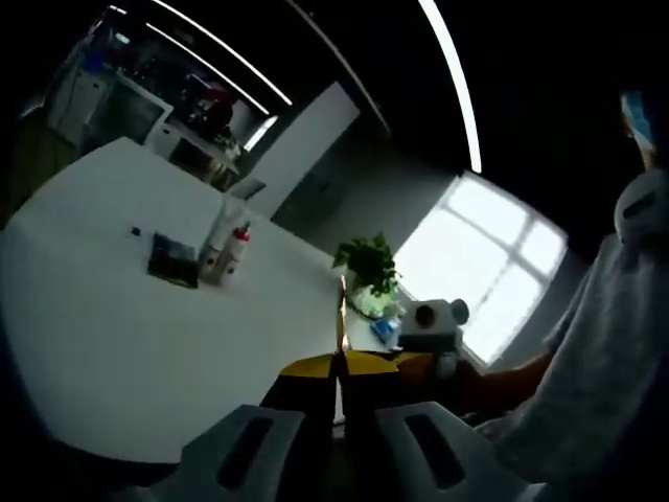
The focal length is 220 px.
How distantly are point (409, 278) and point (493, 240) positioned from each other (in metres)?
1.158

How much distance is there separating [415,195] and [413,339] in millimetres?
2901

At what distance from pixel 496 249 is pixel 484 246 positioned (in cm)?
15.2

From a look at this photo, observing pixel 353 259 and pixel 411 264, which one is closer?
pixel 353 259

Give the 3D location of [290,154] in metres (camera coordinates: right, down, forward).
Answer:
(-0.662, -1.320, 2.783)

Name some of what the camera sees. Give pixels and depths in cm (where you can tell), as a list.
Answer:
- gold sachet [342,314]
- white table [115,346]
- dark green packet [171,259]: 37.7 cm
- potted plant [368,263]: 122.4 cm

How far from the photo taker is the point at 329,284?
1.123m

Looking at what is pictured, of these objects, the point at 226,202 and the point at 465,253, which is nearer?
the point at 226,202

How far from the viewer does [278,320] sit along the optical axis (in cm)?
52.2

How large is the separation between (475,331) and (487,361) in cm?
38.6

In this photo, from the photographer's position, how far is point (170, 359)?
0.710 feet

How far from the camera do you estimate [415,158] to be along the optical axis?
300.4cm

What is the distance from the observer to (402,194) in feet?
9.622

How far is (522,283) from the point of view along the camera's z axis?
5.885 ft

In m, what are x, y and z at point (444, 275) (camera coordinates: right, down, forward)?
(1.230, 0.284, 2.356)

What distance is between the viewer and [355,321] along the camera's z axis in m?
0.917

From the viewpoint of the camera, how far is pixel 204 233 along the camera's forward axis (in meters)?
0.591

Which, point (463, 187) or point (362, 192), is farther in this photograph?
point (362, 192)
